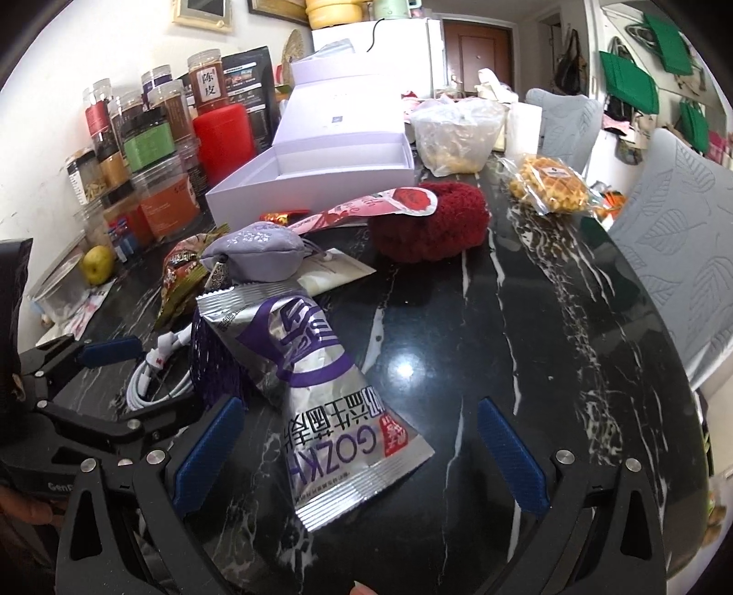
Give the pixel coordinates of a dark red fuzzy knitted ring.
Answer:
(430, 219)

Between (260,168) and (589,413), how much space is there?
0.472 meters

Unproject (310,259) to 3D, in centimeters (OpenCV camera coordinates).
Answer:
(-4.0, -4.2, 22.1)

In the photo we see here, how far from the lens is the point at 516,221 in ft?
0.865

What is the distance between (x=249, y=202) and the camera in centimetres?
26.0

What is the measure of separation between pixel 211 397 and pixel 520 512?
17.1cm

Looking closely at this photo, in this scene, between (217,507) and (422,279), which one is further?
(422,279)

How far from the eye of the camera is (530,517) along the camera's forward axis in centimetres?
8.5

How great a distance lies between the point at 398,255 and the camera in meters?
0.211

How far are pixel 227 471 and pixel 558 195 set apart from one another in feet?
1.215

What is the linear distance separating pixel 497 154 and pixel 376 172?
418 mm

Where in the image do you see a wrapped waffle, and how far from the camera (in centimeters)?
(549, 182), 23.7 centimeters

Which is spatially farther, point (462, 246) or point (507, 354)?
point (462, 246)

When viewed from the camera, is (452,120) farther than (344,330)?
Yes

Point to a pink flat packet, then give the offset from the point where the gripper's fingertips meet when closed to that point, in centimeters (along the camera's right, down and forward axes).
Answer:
[366, 208], offset (0.3, -10.8, 5.7)

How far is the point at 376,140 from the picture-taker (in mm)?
388

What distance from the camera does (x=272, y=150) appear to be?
402 millimetres

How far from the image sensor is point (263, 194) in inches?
9.97

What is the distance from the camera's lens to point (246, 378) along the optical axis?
14.6 cm

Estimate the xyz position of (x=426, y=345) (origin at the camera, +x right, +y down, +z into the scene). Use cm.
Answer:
(3.9, 1.9, 16.4)
